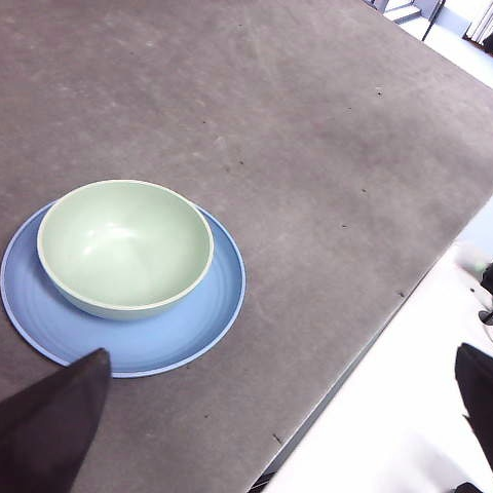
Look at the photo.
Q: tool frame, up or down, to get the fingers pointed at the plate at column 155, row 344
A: Down.
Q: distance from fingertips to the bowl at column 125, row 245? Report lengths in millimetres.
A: Roughly 356 millimetres.
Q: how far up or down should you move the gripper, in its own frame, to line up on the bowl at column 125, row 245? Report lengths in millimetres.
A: 83 millimetres down.
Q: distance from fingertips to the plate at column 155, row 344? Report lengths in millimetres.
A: Roughly 299 millimetres.
